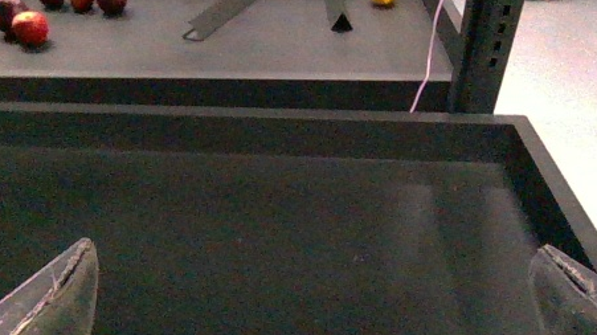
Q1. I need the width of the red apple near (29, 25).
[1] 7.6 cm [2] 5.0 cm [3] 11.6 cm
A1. 1

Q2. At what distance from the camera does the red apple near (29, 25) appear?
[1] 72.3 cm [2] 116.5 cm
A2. 2

